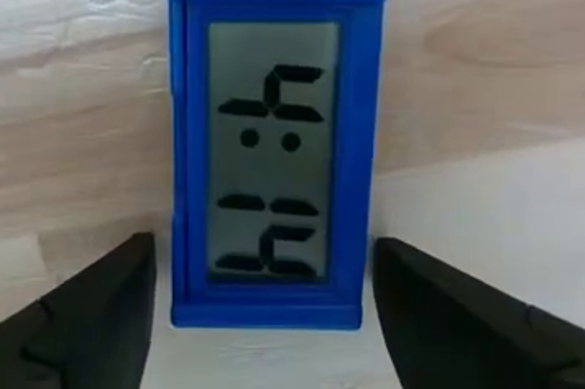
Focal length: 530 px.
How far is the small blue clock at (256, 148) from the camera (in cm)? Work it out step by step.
Physical size ≈ 3.3 cm
Edges: (175, 148), (372, 150)
Apparent size = √((372 − 175)² + (150 − 148)²) = 197 px
Distance from the camera = focal length × physical size ÷ apparent size = 530 × 3.3 ÷ 197 = 8.9 cm
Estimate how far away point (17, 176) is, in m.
0.105
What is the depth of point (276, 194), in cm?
9.2
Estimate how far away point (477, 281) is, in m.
0.083
